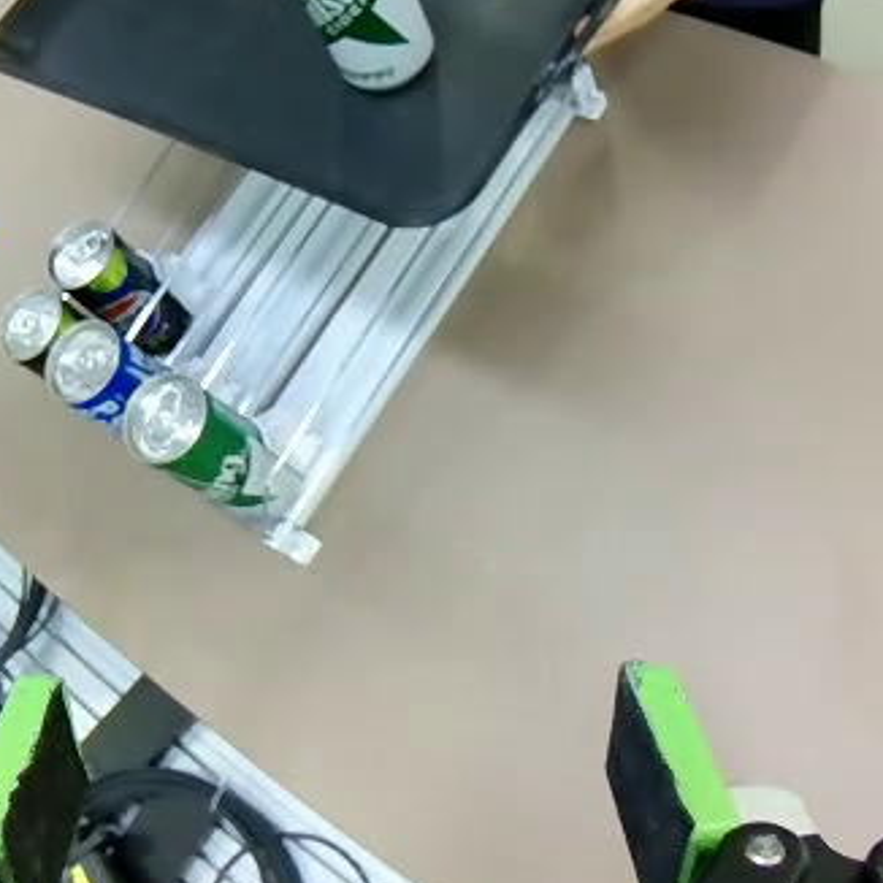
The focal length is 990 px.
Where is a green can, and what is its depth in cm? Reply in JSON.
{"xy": [182, 426], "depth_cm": 51.3}
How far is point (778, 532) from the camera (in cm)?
52.0
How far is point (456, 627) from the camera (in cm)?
56.7
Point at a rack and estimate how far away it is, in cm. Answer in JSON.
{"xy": [315, 302], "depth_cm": 67.8}
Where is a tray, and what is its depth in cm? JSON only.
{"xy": [182, 33], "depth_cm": 58.2}
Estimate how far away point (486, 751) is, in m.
0.533
